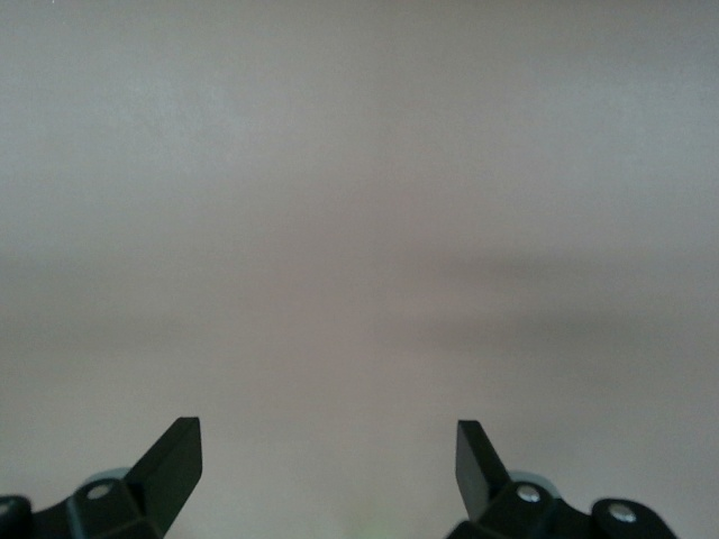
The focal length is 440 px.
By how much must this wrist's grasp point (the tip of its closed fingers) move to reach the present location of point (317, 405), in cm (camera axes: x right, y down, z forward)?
(-5.2, 12.8, 44.1)

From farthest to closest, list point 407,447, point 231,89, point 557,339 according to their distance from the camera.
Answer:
point 407,447, point 557,339, point 231,89

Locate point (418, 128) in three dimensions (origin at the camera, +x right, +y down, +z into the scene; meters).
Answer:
(0.068, -0.172, 0.523)

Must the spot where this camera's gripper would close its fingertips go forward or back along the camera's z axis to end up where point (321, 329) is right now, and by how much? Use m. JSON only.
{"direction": "forward", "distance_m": 0.416}

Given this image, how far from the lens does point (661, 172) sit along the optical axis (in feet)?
1.743

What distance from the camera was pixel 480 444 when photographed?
0.419 feet

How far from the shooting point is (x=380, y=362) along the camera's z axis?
589 mm

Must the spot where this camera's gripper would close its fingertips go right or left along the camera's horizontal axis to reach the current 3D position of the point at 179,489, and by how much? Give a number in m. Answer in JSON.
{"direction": "left", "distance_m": 0.045}

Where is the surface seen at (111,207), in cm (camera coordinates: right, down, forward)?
(-31.7, -8.1, 54.6)

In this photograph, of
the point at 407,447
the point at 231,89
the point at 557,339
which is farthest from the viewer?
the point at 407,447

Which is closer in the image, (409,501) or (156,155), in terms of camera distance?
(156,155)

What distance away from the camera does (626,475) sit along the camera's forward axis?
623 mm

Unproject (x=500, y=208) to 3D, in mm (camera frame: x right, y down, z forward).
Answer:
(173, -79, 543)

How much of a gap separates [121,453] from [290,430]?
0.249m

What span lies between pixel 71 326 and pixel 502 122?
2.029 ft

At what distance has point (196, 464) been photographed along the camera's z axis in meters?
0.144

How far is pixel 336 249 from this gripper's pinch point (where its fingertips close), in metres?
0.402

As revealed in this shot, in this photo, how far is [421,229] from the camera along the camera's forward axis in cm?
54.9

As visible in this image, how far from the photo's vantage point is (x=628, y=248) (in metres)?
0.552

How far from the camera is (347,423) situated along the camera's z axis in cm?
61.0

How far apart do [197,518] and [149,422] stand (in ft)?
0.553

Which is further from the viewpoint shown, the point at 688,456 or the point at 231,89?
the point at 688,456

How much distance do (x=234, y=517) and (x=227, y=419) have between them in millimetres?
164

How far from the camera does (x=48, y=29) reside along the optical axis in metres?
0.501

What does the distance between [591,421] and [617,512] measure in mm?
597

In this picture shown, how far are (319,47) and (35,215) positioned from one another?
41.5 centimetres

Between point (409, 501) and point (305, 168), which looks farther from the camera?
point (409, 501)
